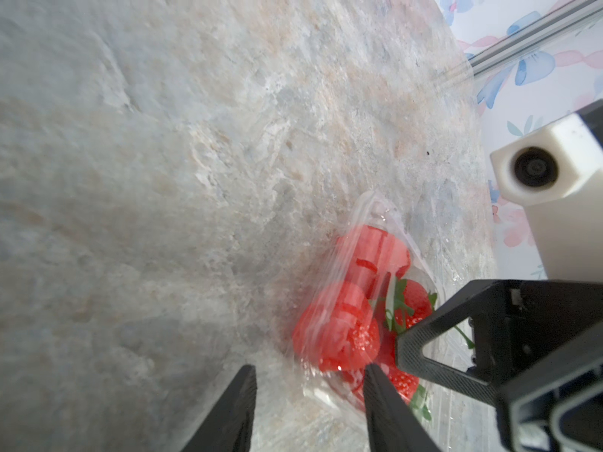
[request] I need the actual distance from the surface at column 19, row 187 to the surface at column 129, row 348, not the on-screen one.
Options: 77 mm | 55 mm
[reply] 55 mm
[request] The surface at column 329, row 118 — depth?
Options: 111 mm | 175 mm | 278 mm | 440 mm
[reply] 175 mm
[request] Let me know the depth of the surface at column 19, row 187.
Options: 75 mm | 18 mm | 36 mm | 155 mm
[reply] 75 mm
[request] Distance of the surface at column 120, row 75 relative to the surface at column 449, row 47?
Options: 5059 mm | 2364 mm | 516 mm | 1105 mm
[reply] 516 mm
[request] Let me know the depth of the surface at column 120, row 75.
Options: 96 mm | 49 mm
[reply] 96 mm
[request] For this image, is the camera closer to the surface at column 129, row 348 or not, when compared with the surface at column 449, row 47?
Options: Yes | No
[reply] Yes
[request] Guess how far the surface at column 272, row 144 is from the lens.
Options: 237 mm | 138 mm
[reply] 138 mm
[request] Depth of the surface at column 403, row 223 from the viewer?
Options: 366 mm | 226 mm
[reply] 226 mm
